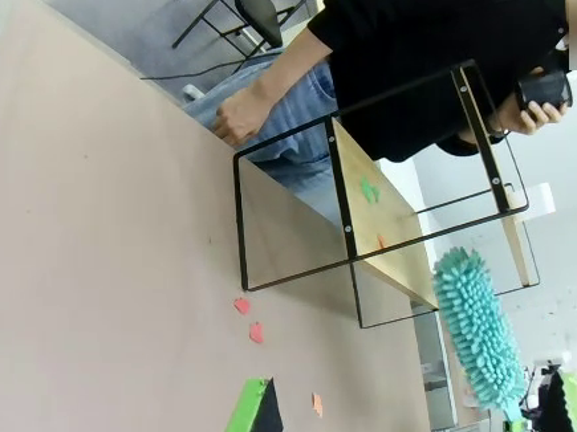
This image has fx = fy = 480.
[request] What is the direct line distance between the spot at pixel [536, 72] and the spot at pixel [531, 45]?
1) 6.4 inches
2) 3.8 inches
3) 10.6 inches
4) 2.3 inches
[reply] 4)
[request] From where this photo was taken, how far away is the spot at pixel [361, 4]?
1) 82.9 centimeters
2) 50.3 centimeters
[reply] 1)
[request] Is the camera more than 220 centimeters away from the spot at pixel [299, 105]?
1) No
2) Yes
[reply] 1)
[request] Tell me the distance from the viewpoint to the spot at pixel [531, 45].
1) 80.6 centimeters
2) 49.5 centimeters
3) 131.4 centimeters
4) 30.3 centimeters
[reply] 1)
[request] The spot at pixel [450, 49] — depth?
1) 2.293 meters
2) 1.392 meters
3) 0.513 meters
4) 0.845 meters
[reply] 4)
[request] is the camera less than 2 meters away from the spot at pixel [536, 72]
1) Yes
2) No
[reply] 1)
